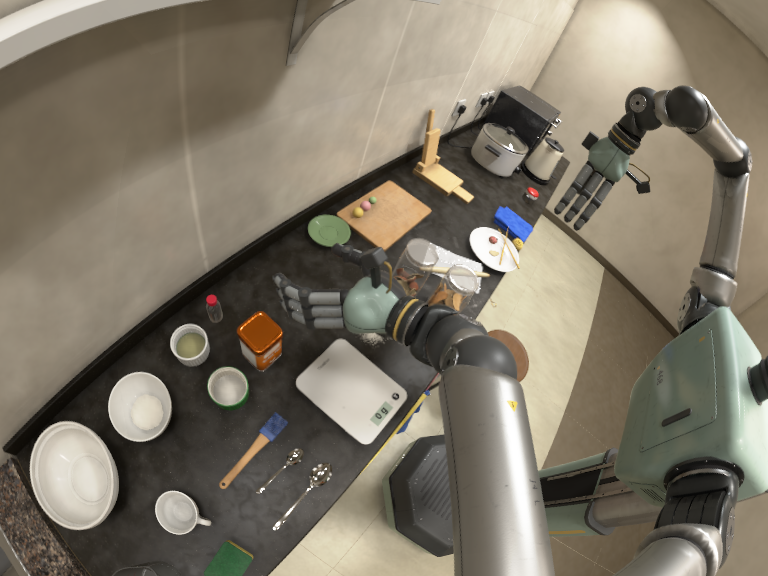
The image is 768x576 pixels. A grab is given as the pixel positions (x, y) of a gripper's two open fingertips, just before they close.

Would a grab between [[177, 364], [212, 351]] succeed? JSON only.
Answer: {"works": true}

